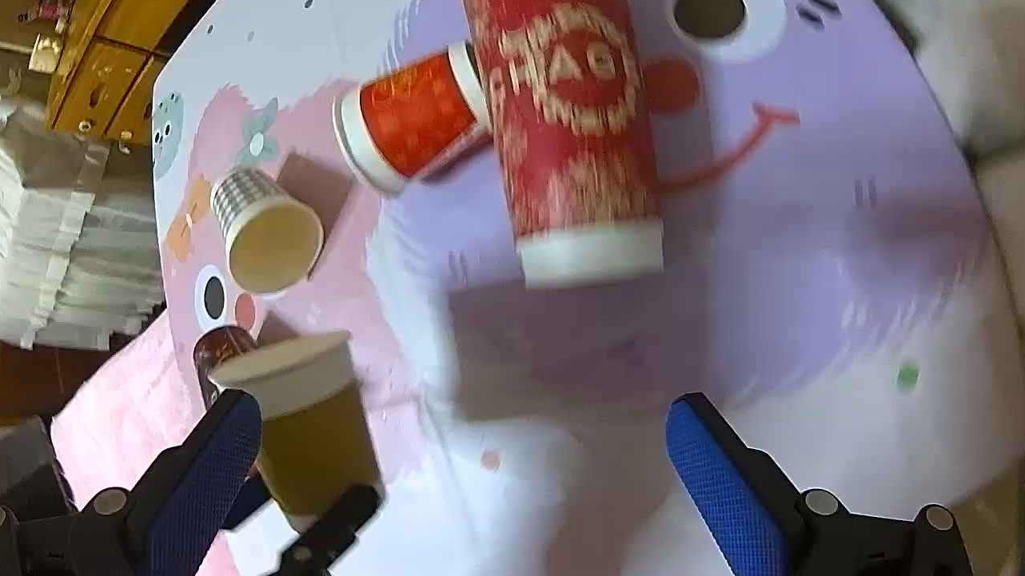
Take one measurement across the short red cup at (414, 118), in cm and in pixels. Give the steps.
Physical size ≈ 6.1 cm
Opposite edges: (392, 71), (439, 170)
Size in pixels = sqrt((439 - 392)^2 + (170 - 71)^2) = 110 px
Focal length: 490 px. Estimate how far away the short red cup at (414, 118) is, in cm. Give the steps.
Distance = focal length * physical size / size in pixels = 490 * 6.1 / 110 = 27.2 cm
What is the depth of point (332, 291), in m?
0.355
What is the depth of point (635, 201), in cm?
18.9
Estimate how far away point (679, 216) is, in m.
0.231
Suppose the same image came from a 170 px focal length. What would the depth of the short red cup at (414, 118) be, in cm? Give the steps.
Distance = focal length * physical size / size in pixels = 170 * 6.1 / 110 = 9.4 cm
